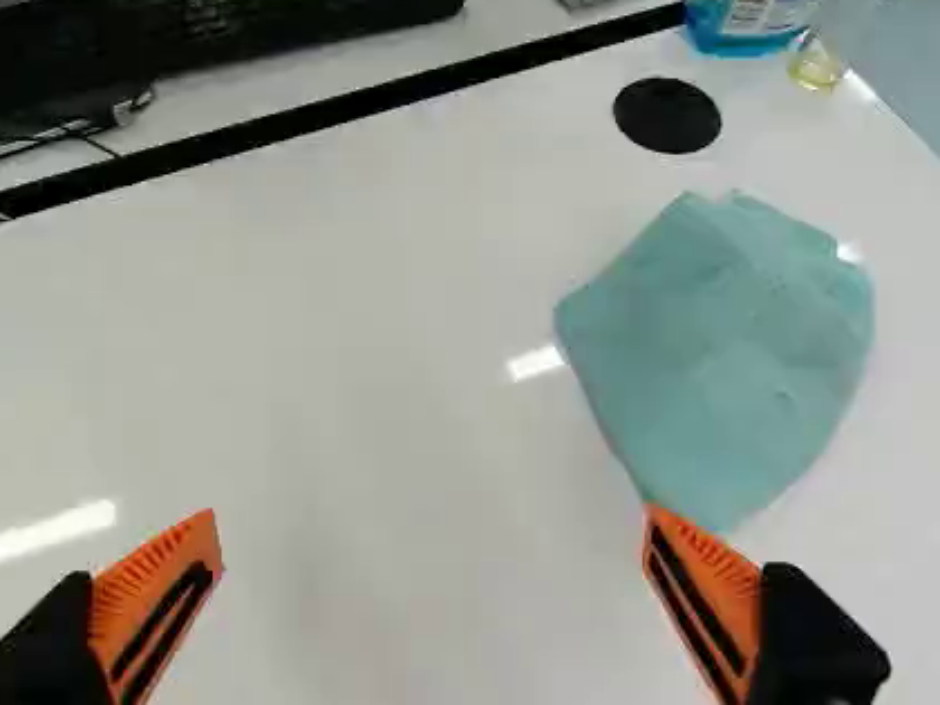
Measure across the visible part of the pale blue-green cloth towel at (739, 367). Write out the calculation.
True size: about 16.6 cm
Endpoints: (631, 246), (817, 455)
Size in the image = sqrt((817 - 631)^2 + (455 - 246)^2) = 280 px
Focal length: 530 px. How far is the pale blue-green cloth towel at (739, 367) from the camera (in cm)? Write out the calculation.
Depth = focal length * true size / size in the image = 530 * 16.6 / 280 = 31.4 cm
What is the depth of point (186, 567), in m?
0.159
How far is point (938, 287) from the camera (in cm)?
38.4
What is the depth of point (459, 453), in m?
0.337
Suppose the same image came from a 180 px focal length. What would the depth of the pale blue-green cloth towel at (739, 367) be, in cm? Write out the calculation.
Depth = focal length * true size / size in the image = 180 * 16.6 / 280 = 10.7 cm
